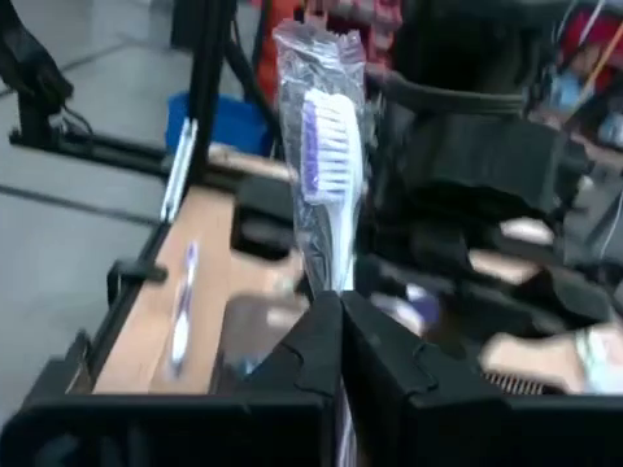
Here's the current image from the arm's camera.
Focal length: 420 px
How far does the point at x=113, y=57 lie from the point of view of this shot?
It's 369.1cm away.
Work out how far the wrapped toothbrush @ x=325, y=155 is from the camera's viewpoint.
Somewhere near 12.0cm.
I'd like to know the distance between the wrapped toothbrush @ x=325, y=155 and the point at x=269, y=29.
Close to 258.6cm.
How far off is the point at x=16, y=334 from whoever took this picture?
It's about 125.7cm away.
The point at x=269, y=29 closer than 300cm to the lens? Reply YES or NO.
YES.
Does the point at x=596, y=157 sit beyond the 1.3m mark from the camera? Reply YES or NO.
YES.
